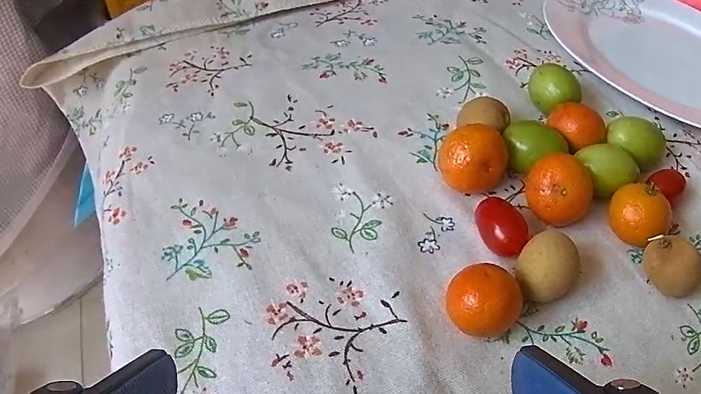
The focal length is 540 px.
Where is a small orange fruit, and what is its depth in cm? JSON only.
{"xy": [485, 300], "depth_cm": 19.7}
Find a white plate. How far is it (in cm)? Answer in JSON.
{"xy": [655, 48], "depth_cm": 34.3}
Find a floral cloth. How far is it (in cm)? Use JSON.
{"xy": [260, 120], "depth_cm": 29.9}
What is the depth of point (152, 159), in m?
0.283
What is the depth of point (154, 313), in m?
0.226
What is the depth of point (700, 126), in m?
0.263
